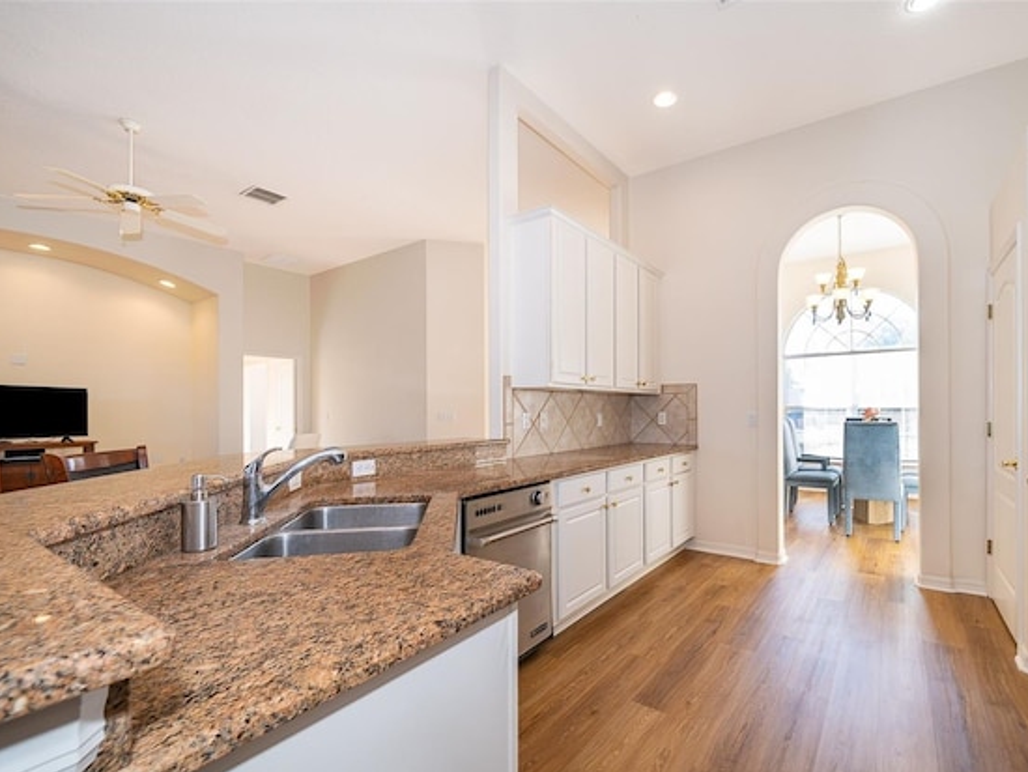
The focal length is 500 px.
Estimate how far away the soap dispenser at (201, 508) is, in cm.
116.1
